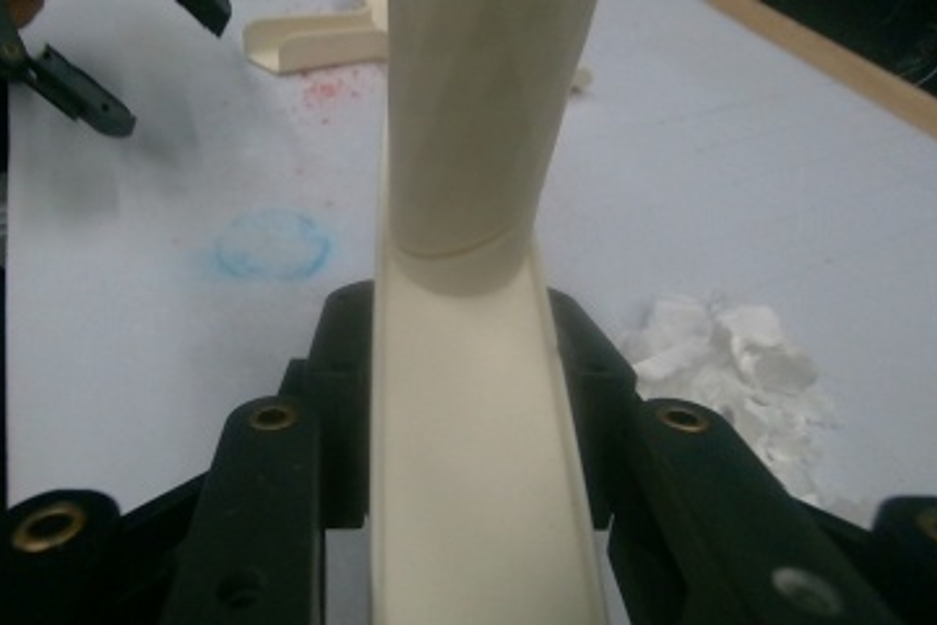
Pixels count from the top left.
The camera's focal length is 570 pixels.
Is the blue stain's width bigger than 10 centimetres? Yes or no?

No

